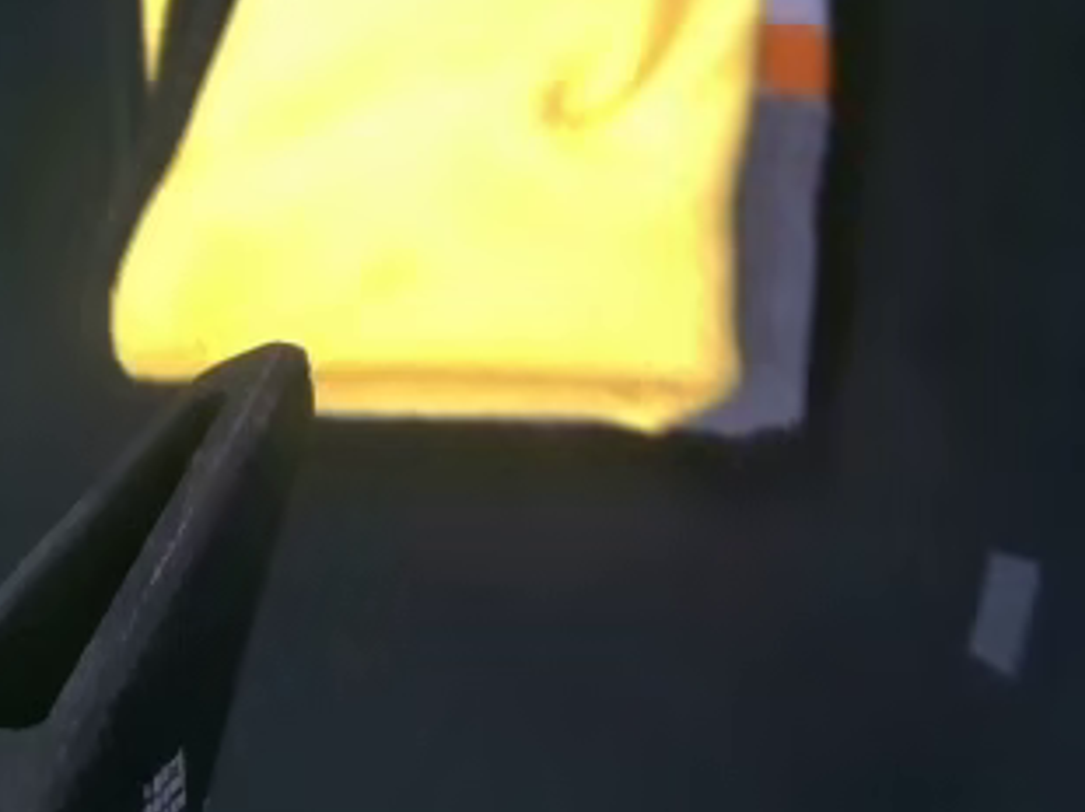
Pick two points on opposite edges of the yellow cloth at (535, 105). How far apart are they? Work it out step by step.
True size ≈ 12.0 cm
Edges: (206, 87), (744, 118)
Apparent size = sqrt((744 - 206)^2 + (118 - 87)^2) = 539 px
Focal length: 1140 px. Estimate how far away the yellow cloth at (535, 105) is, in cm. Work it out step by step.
Distance from the camera = focal length * true size / apparent size = 1140 * 12.0 / 539 = 25.4 cm
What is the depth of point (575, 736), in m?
0.314
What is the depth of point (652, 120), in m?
0.248
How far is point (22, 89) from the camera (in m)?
0.329
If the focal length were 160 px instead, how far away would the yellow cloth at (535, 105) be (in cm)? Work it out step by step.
Distance from the camera = focal length * true size / apparent size = 160 * 12.0 / 539 = 3.6 cm
